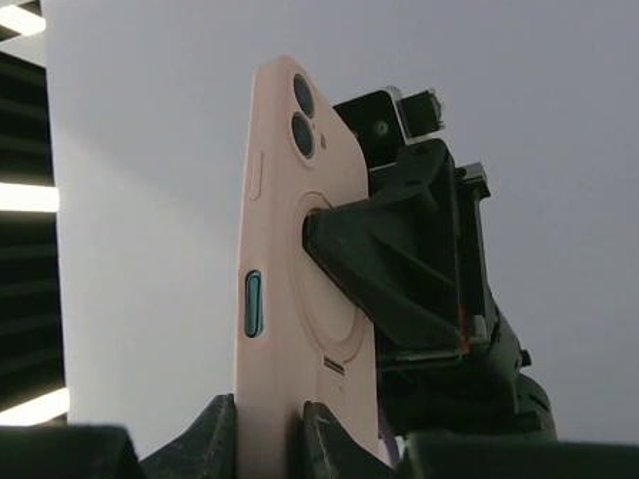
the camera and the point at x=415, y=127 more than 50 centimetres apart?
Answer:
nope
